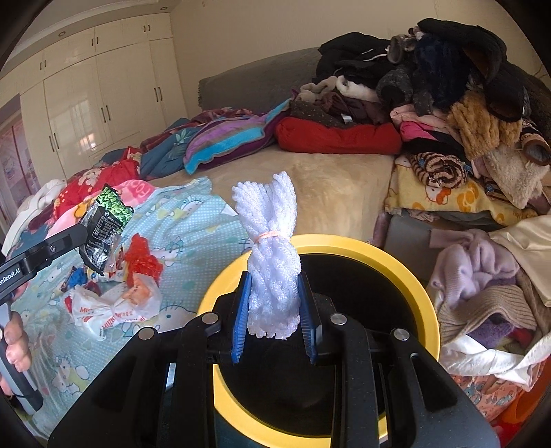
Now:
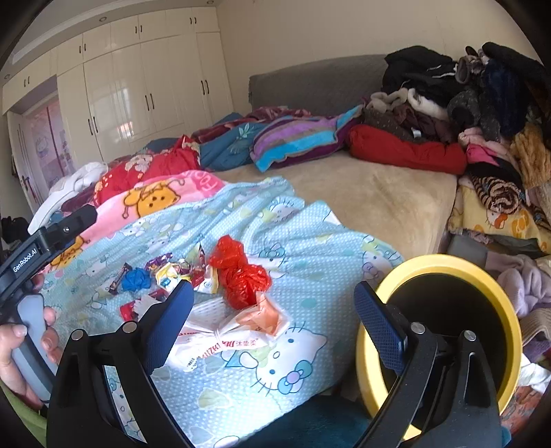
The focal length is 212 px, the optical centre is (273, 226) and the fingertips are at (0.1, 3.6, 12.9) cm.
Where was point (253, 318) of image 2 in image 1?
[131, 294]
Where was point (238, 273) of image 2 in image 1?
[135, 262]
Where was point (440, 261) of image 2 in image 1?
[319, 241]
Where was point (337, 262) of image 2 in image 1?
[219, 249]
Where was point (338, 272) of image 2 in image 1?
[217, 258]
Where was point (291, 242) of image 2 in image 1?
[188, 234]
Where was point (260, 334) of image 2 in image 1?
[133, 306]
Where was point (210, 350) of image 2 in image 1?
[109, 321]
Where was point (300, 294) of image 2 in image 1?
[184, 278]
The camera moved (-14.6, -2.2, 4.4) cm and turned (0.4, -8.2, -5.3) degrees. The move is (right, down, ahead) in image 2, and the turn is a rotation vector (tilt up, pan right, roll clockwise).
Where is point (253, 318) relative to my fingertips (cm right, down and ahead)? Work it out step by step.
In image 1: (131, 294)
Lens distortion: too large to triangulate
Depth by eye ~ 21.0 cm
Right of the camera ~ -2.2 cm
Down from the camera ~ 9.9 cm
Offset = (right, down, depth) - fingertips = (-2.2, 9.9, 21.0) - (0.1, 3.6, 12.9) = (-2.3, 6.3, 8.1) cm
Would closing now pinch that exact spot? no
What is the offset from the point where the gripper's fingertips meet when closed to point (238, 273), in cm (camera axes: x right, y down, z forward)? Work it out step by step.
In image 1: (135, 262)
Lens distortion: too large to triangulate
Depth by eye ~ 28.5 cm
Right of the camera ~ -4.9 cm
Down from the camera ~ 6.5 cm
Offset = (right, down, depth) - fingertips = (-4.9, 6.5, 28.5) - (0.1, 3.6, 12.9) = (-5.0, 2.9, 15.6) cm
Would closing now pinch that exact spot? no
